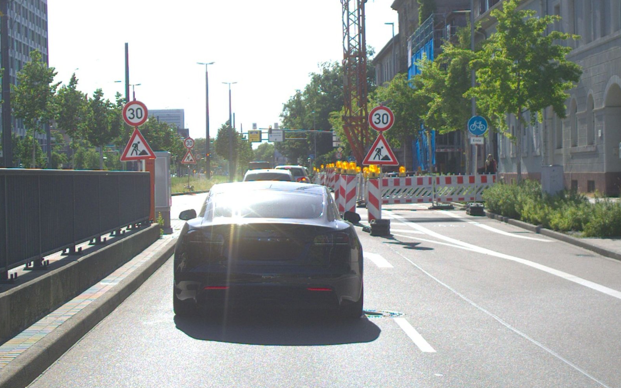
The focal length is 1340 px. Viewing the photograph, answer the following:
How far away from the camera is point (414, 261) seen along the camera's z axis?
76.3 ft

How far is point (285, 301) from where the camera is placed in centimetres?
1293

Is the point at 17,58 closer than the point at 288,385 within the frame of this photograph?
No

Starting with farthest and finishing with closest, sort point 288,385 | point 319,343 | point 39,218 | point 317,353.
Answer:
point 39,218, point 319,343, point 317,353, point 288,385

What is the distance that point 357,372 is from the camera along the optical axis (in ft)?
34.2

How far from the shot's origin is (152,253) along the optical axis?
22100 mm

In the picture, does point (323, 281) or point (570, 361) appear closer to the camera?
point (570, 361)

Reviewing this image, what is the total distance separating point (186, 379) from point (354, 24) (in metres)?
69.1

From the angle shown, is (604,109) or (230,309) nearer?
(230,309)

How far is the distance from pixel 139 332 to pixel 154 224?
12406 mm

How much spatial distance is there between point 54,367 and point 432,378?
9.34 feet

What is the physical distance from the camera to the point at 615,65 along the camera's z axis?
4467 cm

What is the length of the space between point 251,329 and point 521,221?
23349 mm

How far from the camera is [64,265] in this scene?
47.4 feet

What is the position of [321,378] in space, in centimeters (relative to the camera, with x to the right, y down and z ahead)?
(8, 138, 1012)

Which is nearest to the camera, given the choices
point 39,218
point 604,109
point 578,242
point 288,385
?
point 288,385

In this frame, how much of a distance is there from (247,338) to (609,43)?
114ft

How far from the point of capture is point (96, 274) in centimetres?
1557

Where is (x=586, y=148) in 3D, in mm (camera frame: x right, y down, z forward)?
(10022, -1638, 48961)

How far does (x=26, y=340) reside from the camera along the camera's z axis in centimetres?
1097

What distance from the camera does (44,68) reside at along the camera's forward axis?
52820 millimetres

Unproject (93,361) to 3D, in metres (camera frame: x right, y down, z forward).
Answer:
(-1.75, 1.35, 10.79)

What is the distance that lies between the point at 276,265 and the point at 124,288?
362cm
